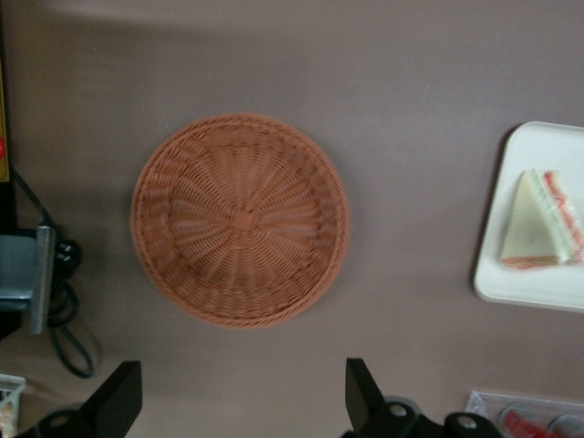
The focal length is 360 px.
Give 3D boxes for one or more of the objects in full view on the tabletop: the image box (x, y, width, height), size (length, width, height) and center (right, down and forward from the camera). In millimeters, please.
brown wicker basket: [131, 113, 218, 215]; [282, 281, 58]; [-68, 5, 499] mm

